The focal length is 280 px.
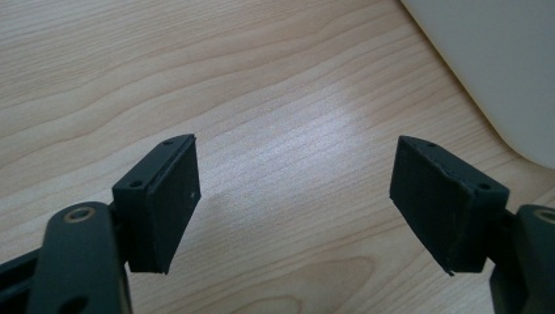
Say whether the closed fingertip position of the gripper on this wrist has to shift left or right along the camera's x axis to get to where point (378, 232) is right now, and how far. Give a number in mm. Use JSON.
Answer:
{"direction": "right", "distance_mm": 36}

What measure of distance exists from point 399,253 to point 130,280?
11.6 centimetres

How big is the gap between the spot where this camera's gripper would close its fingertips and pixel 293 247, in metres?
0.035

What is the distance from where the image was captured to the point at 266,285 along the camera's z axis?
4.64 inches

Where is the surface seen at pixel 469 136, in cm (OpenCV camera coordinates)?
(10.4, -1.1, 15.1)

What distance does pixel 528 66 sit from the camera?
0.126m

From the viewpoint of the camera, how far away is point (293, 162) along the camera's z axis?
137 mm

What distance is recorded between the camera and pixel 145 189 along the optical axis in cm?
7.0

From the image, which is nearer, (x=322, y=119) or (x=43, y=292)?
(x=43, y=292)

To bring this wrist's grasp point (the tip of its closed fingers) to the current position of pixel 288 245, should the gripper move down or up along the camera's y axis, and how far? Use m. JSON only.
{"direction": "down", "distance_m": 0.032}

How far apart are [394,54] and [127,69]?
0.489 feet

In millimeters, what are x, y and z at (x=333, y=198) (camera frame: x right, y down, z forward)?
(27, 20, 133)

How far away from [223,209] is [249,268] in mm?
28

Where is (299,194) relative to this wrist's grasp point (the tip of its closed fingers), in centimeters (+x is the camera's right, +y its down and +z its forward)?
(0.0, 1.1, 2.0)

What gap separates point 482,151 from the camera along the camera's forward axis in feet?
0.487

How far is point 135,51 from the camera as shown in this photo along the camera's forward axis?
0.151 metres

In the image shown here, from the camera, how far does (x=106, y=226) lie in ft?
0.213

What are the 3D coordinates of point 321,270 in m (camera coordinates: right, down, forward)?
(0.019, 0.049, 0.122)

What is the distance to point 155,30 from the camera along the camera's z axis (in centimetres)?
15.7

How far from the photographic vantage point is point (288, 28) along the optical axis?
16.5 cm

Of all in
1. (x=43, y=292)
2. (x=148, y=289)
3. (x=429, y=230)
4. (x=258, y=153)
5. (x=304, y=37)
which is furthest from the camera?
(x=304, y=37)

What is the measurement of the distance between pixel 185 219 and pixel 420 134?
0.125 metres

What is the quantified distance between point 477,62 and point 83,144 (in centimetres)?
20.0

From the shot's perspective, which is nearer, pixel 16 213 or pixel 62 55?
pixel 16 213

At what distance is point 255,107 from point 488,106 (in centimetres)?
12.3

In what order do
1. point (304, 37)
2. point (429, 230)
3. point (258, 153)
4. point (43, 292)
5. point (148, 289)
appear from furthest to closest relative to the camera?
point (304, 37)
point (258, 153)
point (148, 289)
point (429, 230)
point (43, 292)

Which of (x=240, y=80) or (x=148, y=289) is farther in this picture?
(x=240, y=80)
